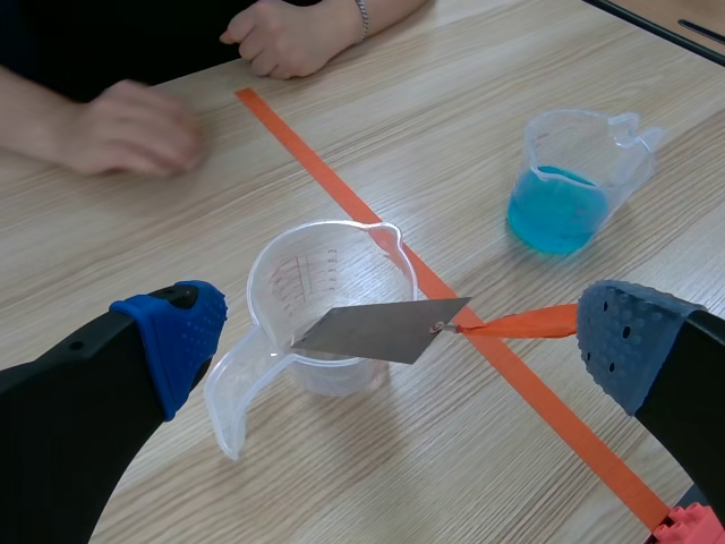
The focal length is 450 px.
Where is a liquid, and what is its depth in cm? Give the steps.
Position in the image: (555, 214)
Endpoints: (516, 188), (595, 234)
Span in the image = √((595 − 516)² + (234 − 188)²) = 91 px
Physical span ≈ 7.3 cm
Depth = focal length × physical span ÷ span in the image = 450 × 7.3 ÷ 91 = 36.1 cm
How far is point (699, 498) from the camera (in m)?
0.27
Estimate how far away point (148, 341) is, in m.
0.09
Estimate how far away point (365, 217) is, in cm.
39.2
